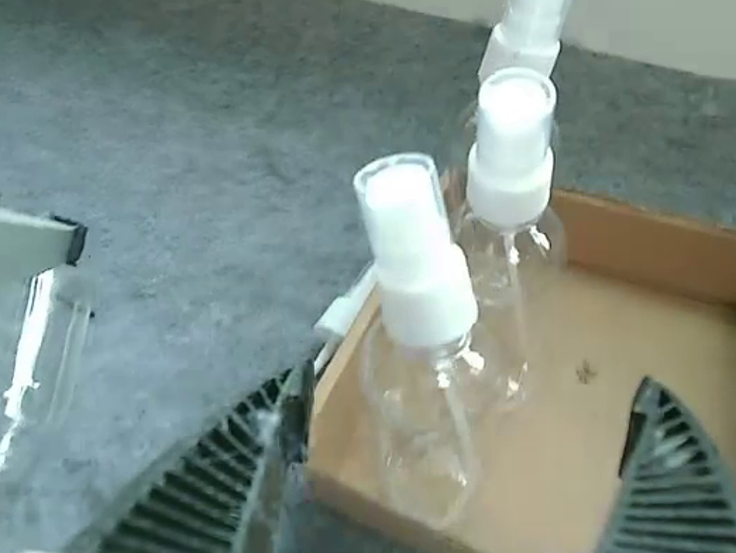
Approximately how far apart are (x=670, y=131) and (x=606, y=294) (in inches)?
4.93

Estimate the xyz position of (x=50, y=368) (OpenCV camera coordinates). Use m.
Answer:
(-0.140, 0.041, 0.285)

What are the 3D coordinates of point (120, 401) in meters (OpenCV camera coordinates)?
(-0.104, 0.052, 0.272)

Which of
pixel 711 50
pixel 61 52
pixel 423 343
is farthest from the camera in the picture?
pixel 61 52

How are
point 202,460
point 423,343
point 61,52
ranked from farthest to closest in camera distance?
1. point 61,52
2. point 423,343
3. point 202,460

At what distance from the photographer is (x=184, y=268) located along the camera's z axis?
31.5 centimetres

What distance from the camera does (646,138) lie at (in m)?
0.346

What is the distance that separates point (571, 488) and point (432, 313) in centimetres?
12.7

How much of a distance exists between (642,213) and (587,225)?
0.023 meters

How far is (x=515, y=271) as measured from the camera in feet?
0.647

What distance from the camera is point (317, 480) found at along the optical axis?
213 mm

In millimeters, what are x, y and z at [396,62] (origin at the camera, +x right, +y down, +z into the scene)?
(19, -141, 414)

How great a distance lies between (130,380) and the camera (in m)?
0.277

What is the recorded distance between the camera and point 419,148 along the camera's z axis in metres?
0.357

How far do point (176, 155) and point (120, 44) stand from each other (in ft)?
0.478

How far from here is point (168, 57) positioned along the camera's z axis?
44.3 cm

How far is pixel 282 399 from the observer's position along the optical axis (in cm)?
11.0

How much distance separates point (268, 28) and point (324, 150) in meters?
0.148

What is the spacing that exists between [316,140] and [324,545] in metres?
0.225

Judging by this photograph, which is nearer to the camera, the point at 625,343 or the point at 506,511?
the point at 506,511

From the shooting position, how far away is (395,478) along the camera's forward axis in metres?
0.239

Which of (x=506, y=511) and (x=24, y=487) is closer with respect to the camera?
(x=506, y=511)
